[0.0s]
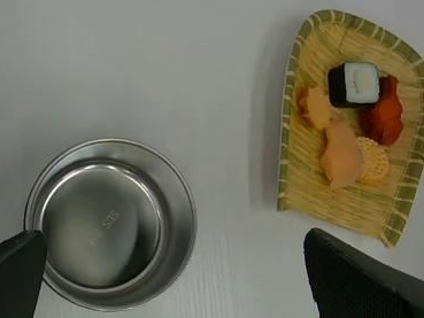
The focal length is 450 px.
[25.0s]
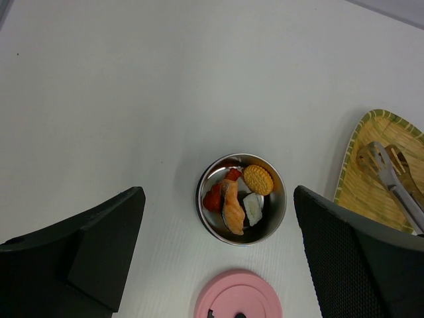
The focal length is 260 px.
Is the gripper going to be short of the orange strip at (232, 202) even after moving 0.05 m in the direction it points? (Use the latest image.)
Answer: Yes.
